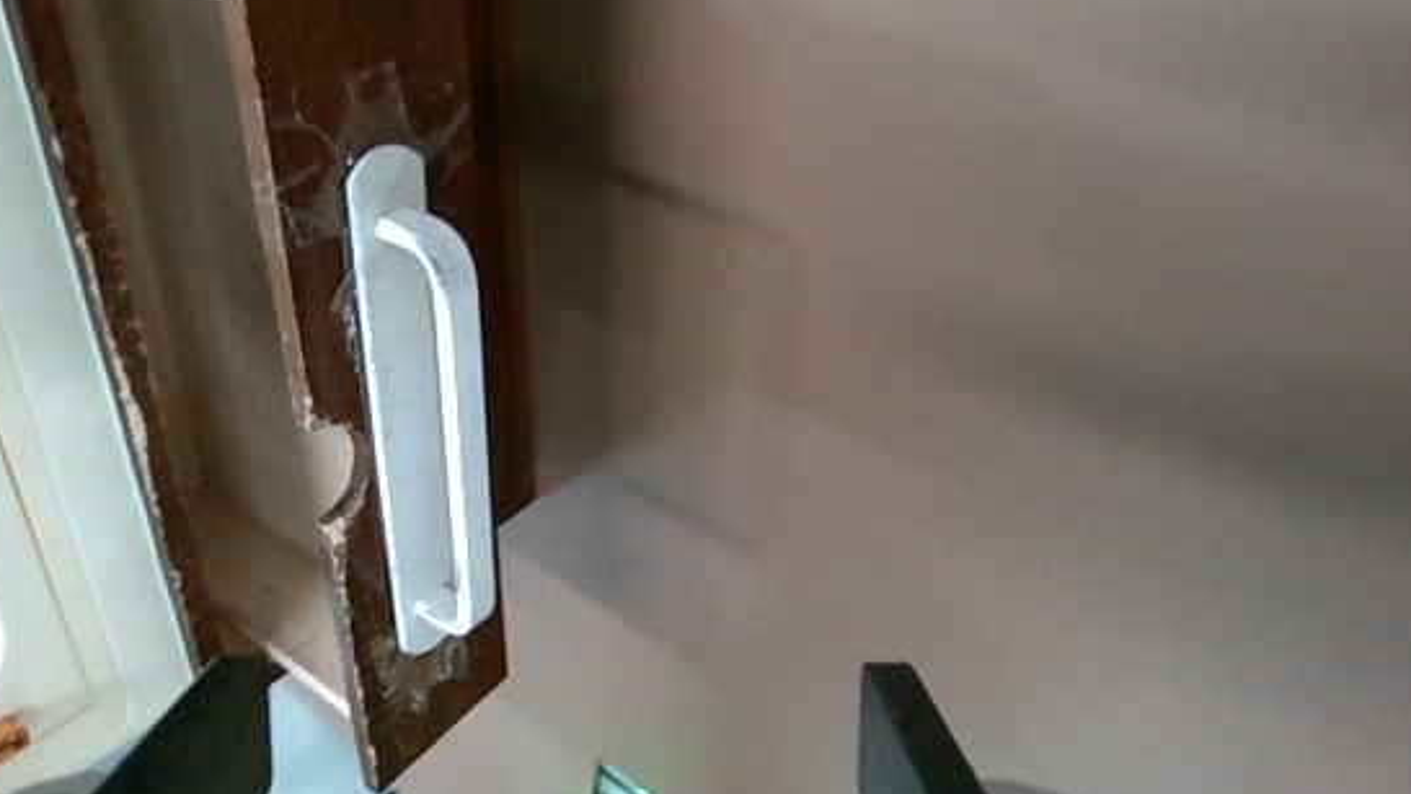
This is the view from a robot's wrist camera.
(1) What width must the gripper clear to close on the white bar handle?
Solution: approximately 4.0 cm
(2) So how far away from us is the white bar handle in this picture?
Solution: approximately 35.6 cm
